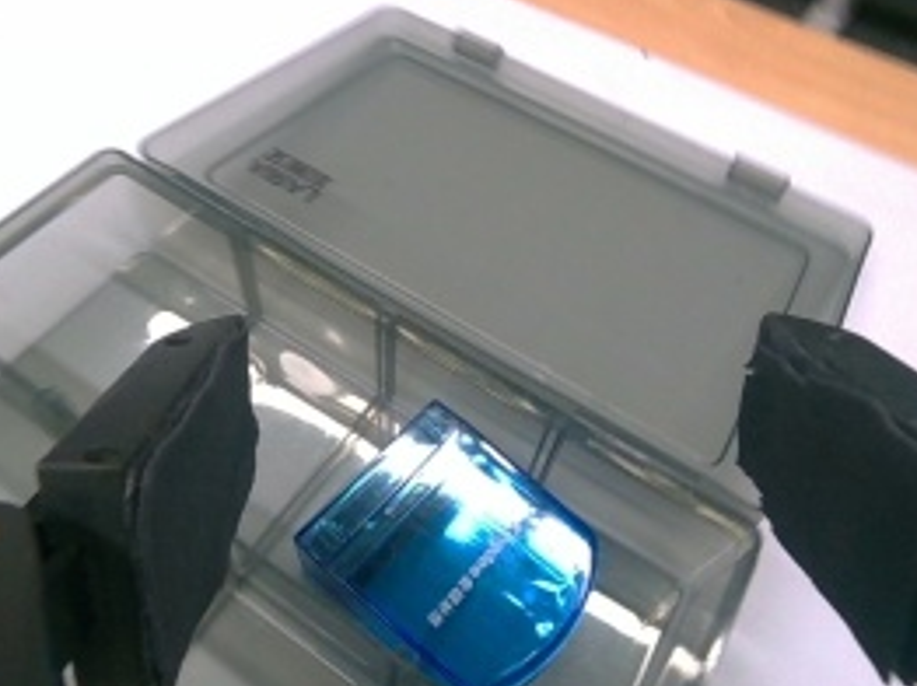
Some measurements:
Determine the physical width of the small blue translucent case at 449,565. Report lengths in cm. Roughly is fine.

approximately 6 cm

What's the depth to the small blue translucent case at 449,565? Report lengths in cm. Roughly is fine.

approximately 17 cm

